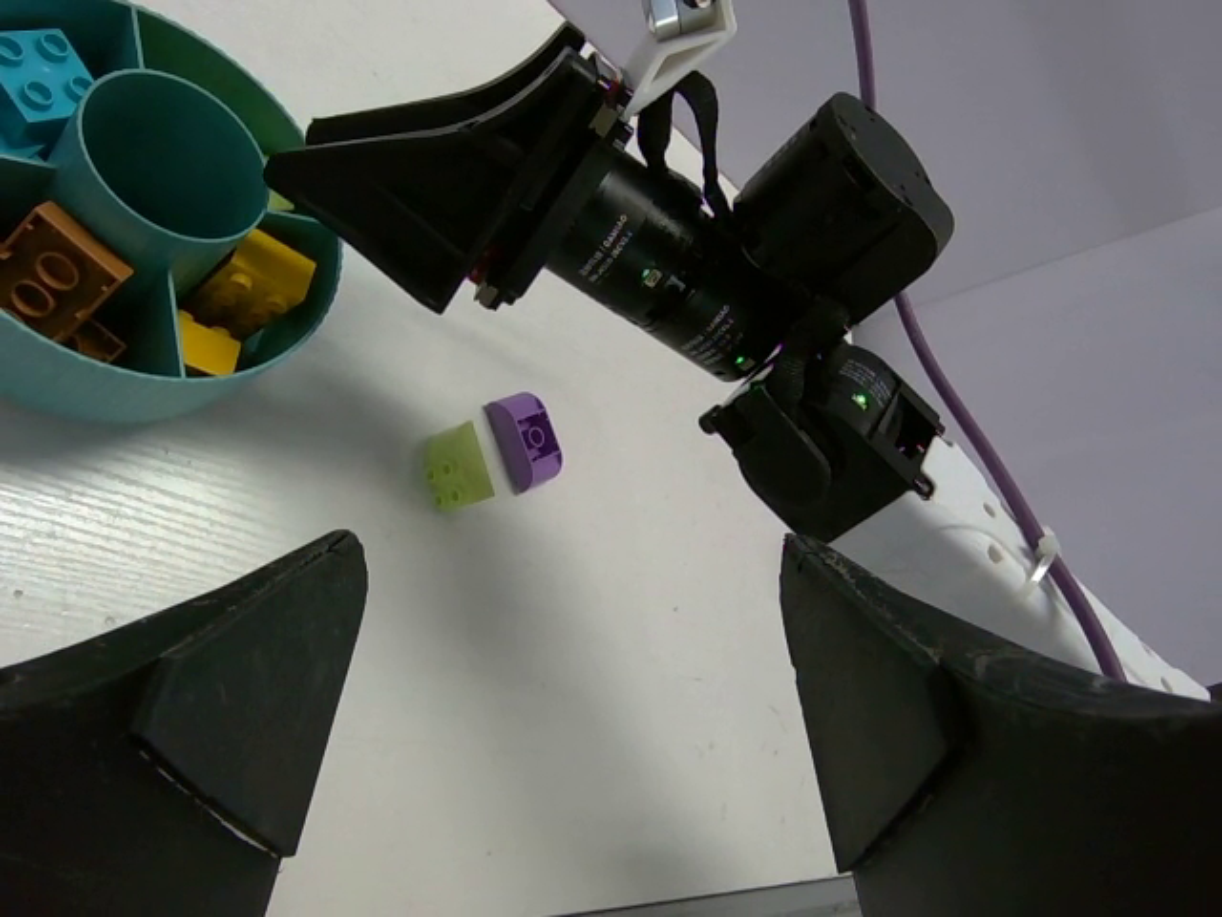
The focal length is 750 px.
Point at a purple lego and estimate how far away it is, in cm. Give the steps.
Location: (527, 444)
Opposite edges: (510, 395), (541, 482)
Span in pixels = √((541 − 510)² + (482 − 395)²) = 92 px
True span ≈ 6.0 cm
Depth = focal length × true span / span in pixels = 750 × 6.0 / 92 = 48.9 cm
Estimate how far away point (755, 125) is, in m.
0.763
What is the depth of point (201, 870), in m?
0.090
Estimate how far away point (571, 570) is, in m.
0.526
